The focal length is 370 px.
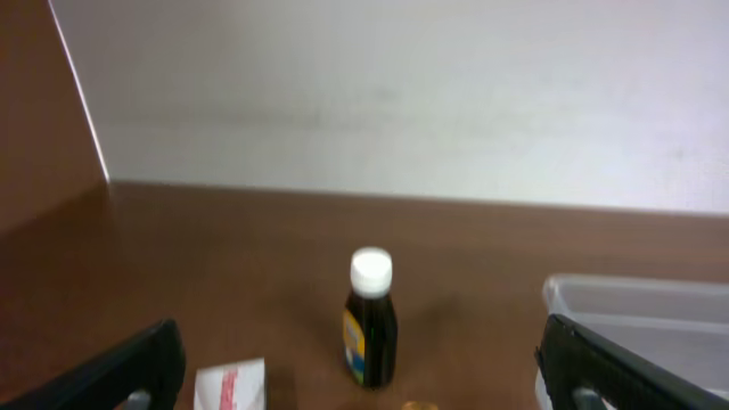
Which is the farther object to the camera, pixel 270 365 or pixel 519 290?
pixel 519 290

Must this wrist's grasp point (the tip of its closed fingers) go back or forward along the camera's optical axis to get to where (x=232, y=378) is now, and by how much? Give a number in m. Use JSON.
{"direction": "forward", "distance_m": 0.174}

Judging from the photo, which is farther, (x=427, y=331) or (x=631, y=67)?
(x=631, y=67)

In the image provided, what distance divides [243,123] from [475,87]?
383 mm

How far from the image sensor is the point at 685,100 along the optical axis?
53.1 cm

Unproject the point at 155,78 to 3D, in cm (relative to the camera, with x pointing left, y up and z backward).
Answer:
(35.2, 21.4, -61.5)

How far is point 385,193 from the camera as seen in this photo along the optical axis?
0.651 m

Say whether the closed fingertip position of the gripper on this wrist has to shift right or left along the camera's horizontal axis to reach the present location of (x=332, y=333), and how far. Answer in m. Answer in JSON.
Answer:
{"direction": "left", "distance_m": 0.031}

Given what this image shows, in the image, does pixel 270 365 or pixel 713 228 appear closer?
pixel 270 365

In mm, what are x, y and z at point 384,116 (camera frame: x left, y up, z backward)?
(-31, 143, -594)

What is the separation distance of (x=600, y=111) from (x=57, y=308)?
736 mm

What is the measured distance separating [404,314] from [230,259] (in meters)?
0.231

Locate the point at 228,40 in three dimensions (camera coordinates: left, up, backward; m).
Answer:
(0.214, 0.258, -0.574)

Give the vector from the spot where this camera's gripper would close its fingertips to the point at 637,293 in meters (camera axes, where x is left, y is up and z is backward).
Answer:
(-0.199, -0.030, -0.172)

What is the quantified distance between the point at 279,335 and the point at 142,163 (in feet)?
1.692

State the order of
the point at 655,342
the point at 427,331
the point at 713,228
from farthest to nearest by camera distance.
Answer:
the point at 713,228
the point at 427,331
the point at 655,342

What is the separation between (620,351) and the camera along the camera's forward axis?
0.236ft

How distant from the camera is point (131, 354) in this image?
7.5 cm

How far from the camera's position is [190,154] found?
2.183ft

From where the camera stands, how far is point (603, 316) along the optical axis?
0.909 feet

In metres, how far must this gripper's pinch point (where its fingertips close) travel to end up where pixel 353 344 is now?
0.204

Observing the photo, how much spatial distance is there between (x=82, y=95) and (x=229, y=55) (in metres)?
0.292

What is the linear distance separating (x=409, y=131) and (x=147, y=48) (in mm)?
446

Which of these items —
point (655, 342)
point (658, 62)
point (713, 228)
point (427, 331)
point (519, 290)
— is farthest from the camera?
point (713, 228)

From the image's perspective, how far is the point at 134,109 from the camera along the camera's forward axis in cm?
64.3

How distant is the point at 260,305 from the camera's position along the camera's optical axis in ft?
1.270

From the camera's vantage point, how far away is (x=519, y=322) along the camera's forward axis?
1.209 feet
